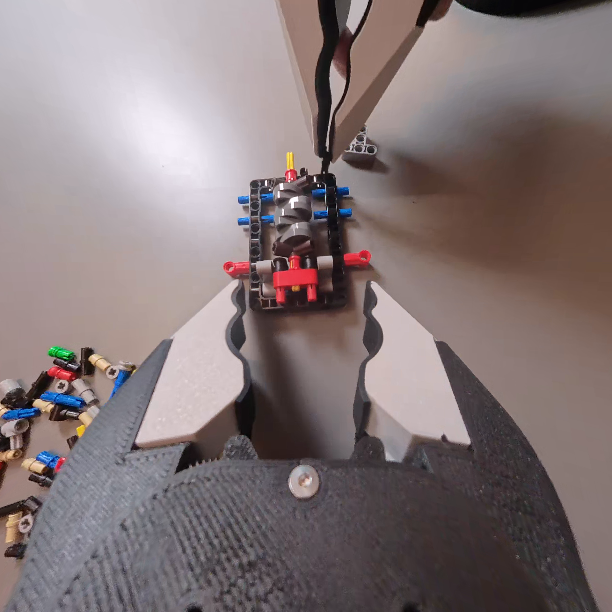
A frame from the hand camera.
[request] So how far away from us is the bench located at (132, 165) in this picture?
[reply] approximately 185 millimetres
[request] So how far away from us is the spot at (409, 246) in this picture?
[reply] approximately 161 millimetres
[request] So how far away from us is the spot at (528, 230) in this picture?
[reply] approximately 158 millimetres
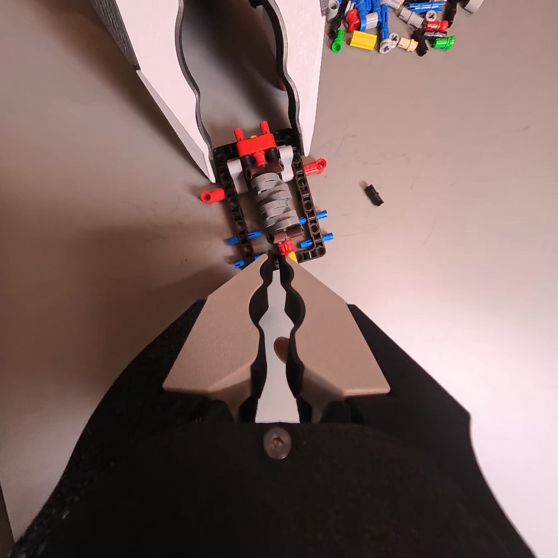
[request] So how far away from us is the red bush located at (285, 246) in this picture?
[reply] approximately 148 millimetres
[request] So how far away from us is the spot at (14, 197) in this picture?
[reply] approximately 161 millimetres
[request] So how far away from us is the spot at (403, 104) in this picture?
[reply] approximately 168 millimetres
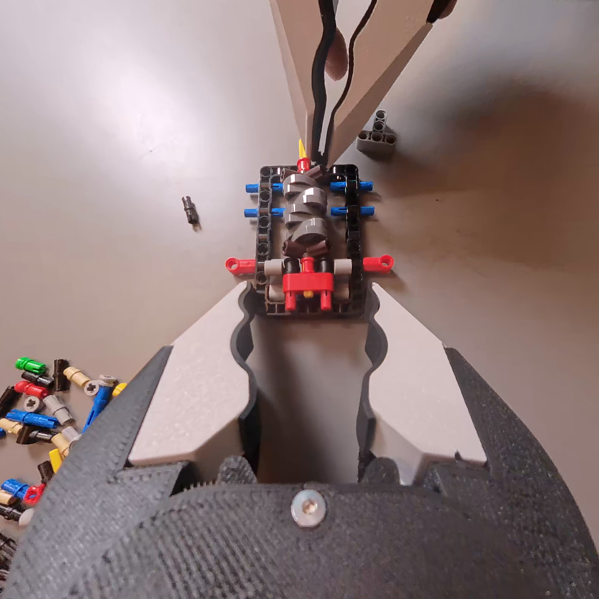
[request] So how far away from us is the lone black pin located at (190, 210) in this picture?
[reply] approximately 168 millimetres
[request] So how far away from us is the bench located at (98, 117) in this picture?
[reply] approximately 195 millimetres
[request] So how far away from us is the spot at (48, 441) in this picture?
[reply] approximately 141 millimetres
